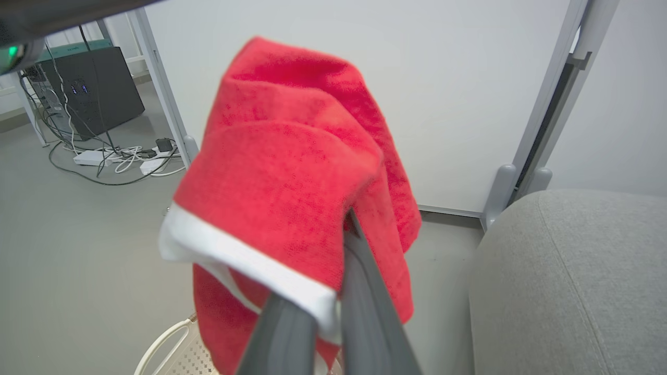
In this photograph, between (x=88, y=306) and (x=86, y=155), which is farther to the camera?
(x=86, y=155)

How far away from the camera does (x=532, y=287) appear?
0.928 ft

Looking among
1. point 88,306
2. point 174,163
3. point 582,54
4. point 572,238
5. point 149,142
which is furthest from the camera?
point 149,142

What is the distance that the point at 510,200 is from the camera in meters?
0.667

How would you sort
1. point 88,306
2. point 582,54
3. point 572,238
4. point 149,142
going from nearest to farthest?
point 572,238 → point 582,54 → point 88,306 → point 149,142

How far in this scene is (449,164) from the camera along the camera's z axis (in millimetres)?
659

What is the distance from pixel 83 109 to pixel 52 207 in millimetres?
778

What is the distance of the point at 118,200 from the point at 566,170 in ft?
4.747

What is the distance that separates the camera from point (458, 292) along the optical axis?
602 mm

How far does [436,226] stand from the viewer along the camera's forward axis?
30.88 inches

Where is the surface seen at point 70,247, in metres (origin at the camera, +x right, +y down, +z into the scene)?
(-0.830, 0.195, 0.775)

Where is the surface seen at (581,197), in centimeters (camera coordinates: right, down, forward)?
(35.9, 1.5, 34.5)

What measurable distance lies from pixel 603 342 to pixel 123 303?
2.849ft

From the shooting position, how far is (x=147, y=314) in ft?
1.924

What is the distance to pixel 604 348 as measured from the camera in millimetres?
195

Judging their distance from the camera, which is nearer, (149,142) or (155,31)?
(155,31)

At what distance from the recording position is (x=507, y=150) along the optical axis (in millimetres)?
601

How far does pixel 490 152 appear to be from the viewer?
61.4 centimetres

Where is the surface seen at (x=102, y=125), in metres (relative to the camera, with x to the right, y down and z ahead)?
(-1.413, -0.381, 1.529)

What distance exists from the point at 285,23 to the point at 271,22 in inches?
1.38

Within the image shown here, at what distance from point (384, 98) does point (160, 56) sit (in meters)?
0.639

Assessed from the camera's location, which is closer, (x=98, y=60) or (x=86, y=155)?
(x=86, y=155)

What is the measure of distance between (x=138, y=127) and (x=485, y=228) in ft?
6.649
